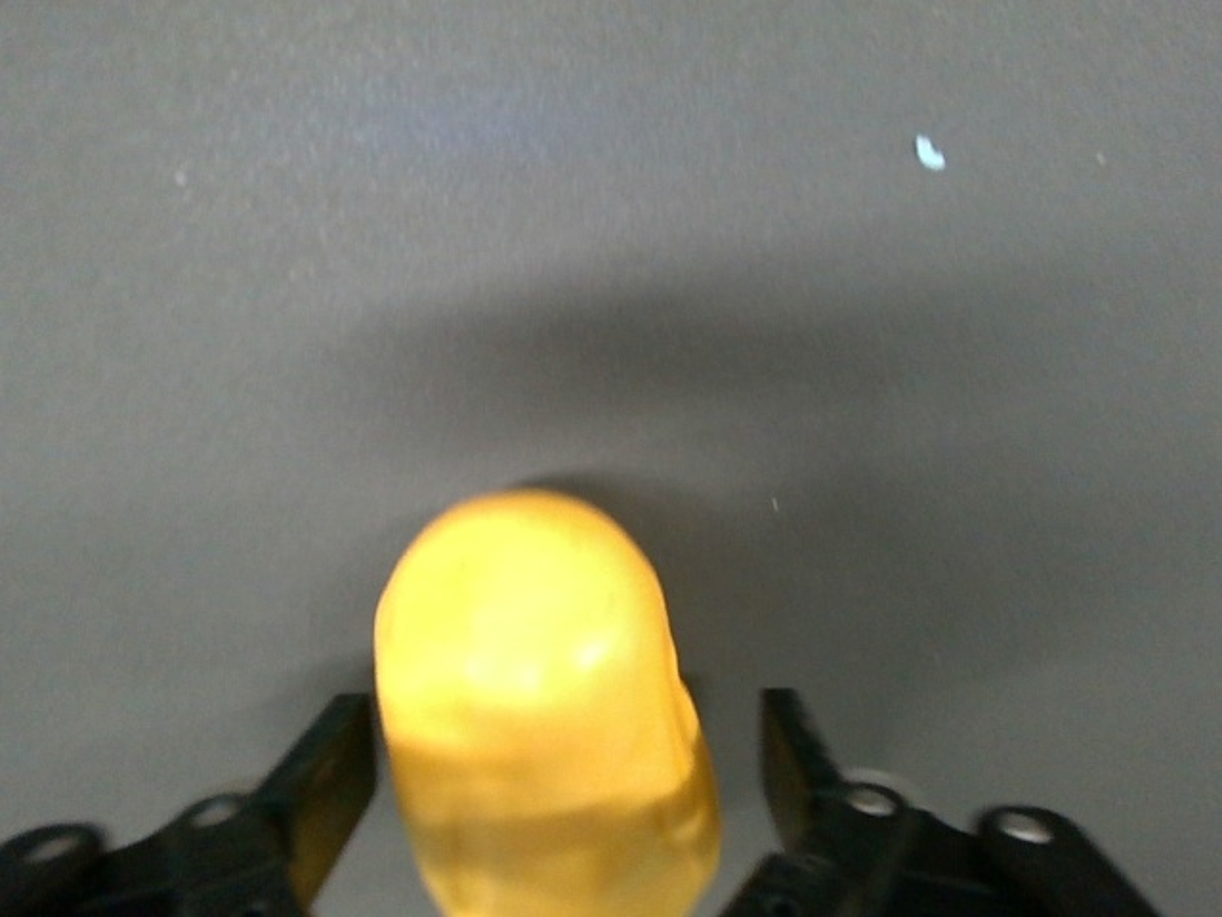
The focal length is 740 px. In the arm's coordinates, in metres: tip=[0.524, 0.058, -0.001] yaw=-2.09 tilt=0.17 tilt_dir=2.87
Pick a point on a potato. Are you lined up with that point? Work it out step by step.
Potato: at (545, 698)
Where the gripper would land: (570, 745)
Gap right in the image: about 0.000 m
Gap up in the image: about 0.041 m
Image right, in the arm's axes = (cos(yaw), sin(yaw)) = (cos(-2.09), sin(-2.09)) = (-0.496, -0.868)
Image up, in the arm's axes = (-sin(yaw), cos(yaw)) = (0.868, -0.496)
Move = gap right * image right + gap up * image up = 0.000 * (-0.496, -0.868) + 0.041 * (0.868, -0.496) = (0.036, -0.020) m
Target = tip + move = (0.524, 0.058) + (0.036, -0.020) = (0.560, 0.038) m
Length of the move = sqrt(0.036^2 + (-0.020)^2) = 0.041 m
Lined up (within 0.02 m)? 0.041 >= 0.02, so no
